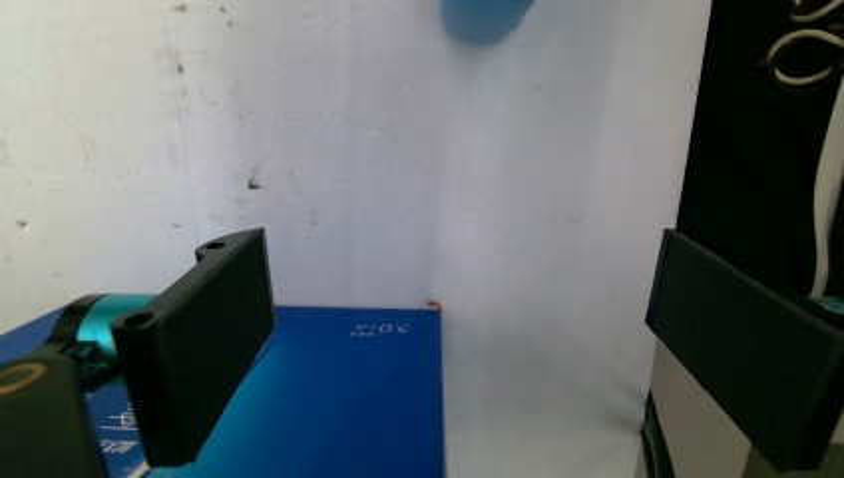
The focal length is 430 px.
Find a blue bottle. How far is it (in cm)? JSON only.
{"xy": [478, 20], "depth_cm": 23.4}
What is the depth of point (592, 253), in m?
0.268
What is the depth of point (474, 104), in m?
0.246
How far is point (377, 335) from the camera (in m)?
0.244
